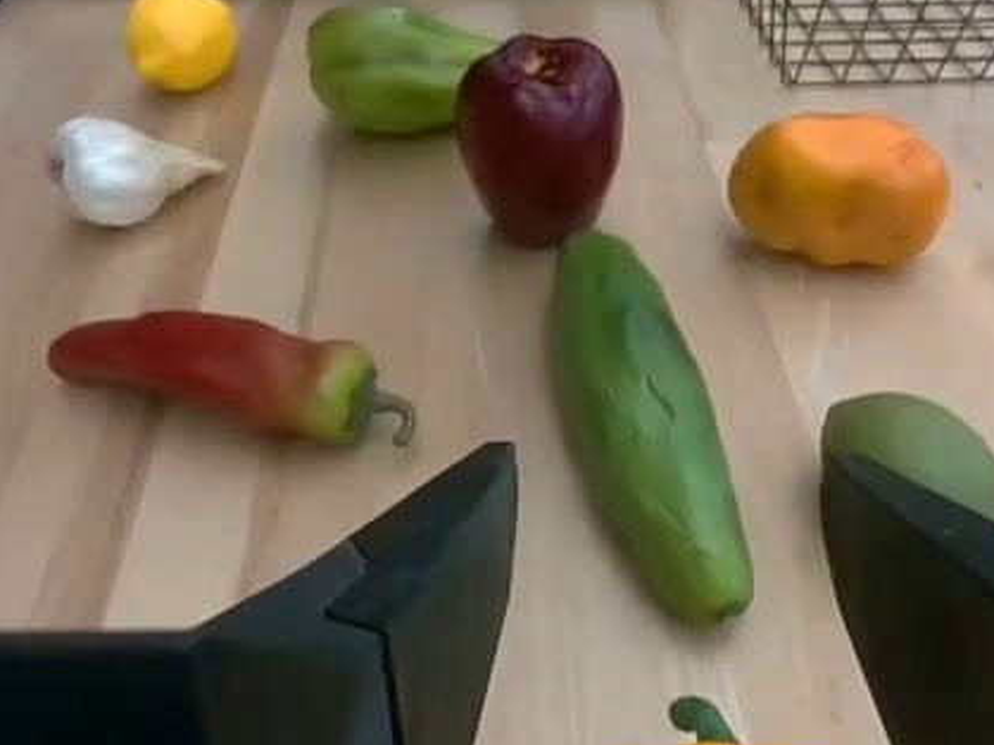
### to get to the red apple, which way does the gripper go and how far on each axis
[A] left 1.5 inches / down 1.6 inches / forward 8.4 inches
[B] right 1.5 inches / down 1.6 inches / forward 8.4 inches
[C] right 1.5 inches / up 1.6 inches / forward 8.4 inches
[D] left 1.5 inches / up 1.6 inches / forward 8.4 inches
D

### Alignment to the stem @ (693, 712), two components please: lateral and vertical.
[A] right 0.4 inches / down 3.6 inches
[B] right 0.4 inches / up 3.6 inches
A

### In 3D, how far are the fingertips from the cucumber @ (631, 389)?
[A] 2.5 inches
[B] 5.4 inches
B

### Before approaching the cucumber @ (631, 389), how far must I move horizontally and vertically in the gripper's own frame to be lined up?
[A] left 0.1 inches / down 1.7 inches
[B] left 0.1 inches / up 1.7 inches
A

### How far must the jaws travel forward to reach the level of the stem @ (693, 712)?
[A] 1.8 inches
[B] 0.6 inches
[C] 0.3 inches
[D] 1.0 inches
A

